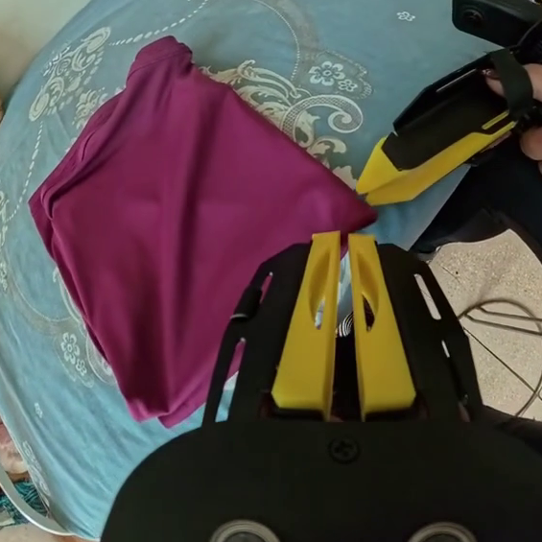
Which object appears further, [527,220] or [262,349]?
[527,220]

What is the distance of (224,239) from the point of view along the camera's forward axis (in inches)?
9.83

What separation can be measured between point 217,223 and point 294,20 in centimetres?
31.8

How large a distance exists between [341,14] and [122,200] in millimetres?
384

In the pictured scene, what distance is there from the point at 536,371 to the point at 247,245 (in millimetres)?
1101

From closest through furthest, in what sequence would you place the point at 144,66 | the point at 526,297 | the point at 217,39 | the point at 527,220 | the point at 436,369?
the point at 436,369 → the point at 527,220 → the point at 144,66 → the point at 217,39 → the point at 526,297

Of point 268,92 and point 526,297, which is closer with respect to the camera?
point 268,92

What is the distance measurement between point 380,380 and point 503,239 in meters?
0.97

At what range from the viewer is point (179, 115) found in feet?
0.89

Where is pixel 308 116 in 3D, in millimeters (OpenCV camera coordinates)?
(34, -166, 260)

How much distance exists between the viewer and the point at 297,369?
0.07 metres

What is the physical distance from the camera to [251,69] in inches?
11.31

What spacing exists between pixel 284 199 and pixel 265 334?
18.0cm

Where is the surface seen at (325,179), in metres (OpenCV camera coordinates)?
(0.047, -0.082, 0.229)

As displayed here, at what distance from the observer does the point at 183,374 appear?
233mm

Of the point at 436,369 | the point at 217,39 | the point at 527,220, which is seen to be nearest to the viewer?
the point at 436,369

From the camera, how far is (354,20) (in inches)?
10.22

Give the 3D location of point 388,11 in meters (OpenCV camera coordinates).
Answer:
(0.143, -0.376, 0.247)

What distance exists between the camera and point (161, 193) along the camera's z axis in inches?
10.81

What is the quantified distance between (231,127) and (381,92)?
0.564ft

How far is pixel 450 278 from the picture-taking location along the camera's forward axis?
0.72 meters

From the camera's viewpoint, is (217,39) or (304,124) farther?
(217,39)

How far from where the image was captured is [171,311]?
0.24m
